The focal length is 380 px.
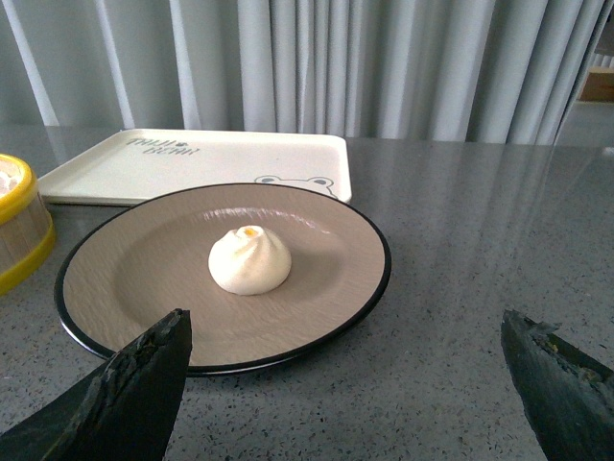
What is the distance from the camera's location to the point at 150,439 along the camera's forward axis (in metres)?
0.080

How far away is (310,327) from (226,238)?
9.3 centimetres

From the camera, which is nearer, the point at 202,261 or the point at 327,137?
the point at 202,261

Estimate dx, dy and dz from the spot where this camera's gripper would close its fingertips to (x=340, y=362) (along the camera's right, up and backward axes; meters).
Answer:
(0.013, -0.059, -0.145)

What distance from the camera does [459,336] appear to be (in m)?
0.268

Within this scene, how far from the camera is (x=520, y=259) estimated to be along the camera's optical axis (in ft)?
1.161

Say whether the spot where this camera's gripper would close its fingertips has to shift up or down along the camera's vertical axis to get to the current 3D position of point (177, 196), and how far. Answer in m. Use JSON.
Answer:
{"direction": "up", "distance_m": 0.058}

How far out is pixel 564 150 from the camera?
2.152 ft

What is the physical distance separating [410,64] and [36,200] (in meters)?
0.560

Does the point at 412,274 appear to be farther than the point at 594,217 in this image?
No

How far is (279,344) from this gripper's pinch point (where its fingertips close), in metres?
0.110

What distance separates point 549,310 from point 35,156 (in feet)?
2.316

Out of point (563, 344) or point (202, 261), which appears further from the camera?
point (202, 261)

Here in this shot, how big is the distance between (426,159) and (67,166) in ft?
1.708

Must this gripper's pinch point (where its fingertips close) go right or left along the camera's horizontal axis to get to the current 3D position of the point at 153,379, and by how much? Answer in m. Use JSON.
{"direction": "left", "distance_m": 0.040}

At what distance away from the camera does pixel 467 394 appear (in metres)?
0.227

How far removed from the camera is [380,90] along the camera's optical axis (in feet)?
2.214

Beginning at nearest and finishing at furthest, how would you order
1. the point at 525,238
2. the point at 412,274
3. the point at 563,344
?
1. the point at 563,344
2. the point at 412,274
3. the point at 525,238

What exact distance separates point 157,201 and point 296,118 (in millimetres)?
409

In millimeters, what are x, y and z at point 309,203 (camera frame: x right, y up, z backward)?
(2, 29, -346)

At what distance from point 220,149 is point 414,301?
0.429 m

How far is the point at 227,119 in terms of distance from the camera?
715mm

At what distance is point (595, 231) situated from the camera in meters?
0.404

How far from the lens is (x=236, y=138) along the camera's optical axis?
25.46 inches

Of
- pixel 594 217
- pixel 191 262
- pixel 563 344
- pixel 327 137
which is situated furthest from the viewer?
pixel 327 137

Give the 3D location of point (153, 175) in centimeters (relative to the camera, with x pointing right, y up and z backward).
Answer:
(-20.9, 8.1, -51.5)

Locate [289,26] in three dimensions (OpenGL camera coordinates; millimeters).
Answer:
(-29, 327, -594)
